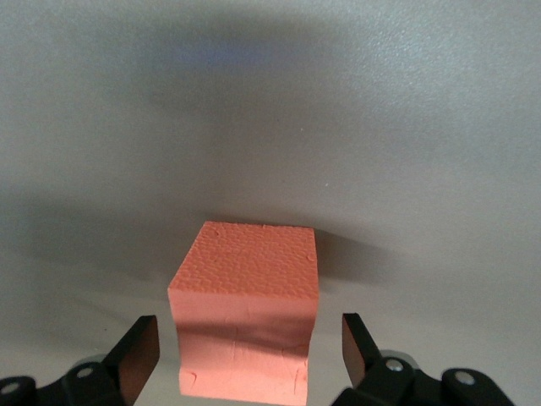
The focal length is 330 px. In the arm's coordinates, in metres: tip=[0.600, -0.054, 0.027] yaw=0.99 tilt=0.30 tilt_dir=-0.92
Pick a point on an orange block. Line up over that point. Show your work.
Orange block: at (243, 291)
Where the gripper would land: (251, 323)
Gap right in the image ≈ 0.002 m
Gap up in the image ≈ 0.036 m
Image right, in the arm's axes = (cos(yaw), sin(yaw)) = (cos(0.99), sin(0.99)) = (0.549, 0.836)
Image up, in the arm's axes = (-sin(yaw), cos(yaw)) = (-0.836, 0.549)
Move = gap right × image right + gap up × image up = 0.002 × (0.549, 0.836) + 0.036 × (-0.836, 0.549) = (-0.029, 0.021) m
Target = tip + move = (0.600, -0.054) + (-0.029, 0.021) = (0.571, -0.033) m
Length of the move = √((-0.029)² + 0.021²) = 0.036 m
Lined up before moving (within 0.02 m)? 0.036 ≥ 0.02, so no
